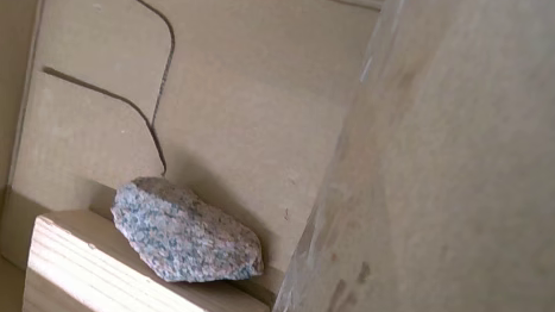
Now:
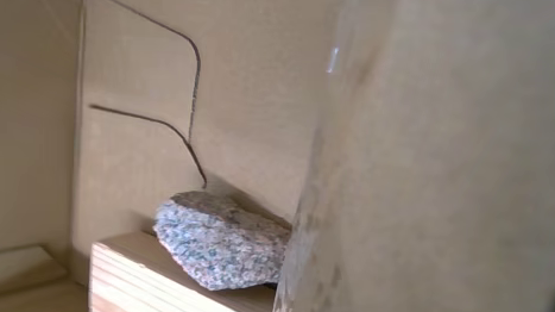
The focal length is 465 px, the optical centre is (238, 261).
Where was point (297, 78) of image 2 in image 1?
[276, 78]
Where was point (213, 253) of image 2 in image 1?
[173, 243]
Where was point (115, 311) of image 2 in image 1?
[55, 292]
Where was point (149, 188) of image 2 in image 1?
[101, 167]
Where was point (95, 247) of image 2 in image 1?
[39, 221]
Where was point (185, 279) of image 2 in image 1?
[142, 267]
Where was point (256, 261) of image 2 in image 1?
[217, 256]
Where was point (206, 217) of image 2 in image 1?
[168, 205]
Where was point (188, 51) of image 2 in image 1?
[163, 32]
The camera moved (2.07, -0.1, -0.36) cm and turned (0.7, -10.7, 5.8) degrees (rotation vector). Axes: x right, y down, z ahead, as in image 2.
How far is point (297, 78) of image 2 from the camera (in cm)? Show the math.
Same point in image 1: (276, 78)
Lens distortion: small
Corrected for the turn = (276, 78) rotated by (-0.7, 10.7, -5.8) degrees = (346, 72)
Disparity in x = 346 − 297 = 49 px
Pixels from centre = 346 − 238 = 108 px
Depth = (focal length × move right − pixels from centre × move ahead) ÷ disparity = (465 × 2.07 − 108 × (-0.36)) ÷ 49 = (962.55 − (-38.88)) ÷ 49 = 1001.43 ÷ 49 = 20.4 cm
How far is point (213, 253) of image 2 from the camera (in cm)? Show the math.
Same point in image 1: (173, 243)
Lens distortion: small
Corrected for the turn = (173, 243) rotated by (-0.7, 10.7, -5.8) degrees = (259, 251)
Disparity in x = 259 − 213 = 46 px
Pixels from centre = 259 − 238 = 21 px
Depth = (focal length × move right − pixels from centre × move ahead) ÷ disparity = (465 × 2.07 − 21 × (-0.36)) ÷ 46 = (962.55 − (-7.56)) ÷ 46 = 970.11 ÷ 46 = 21.1 cm
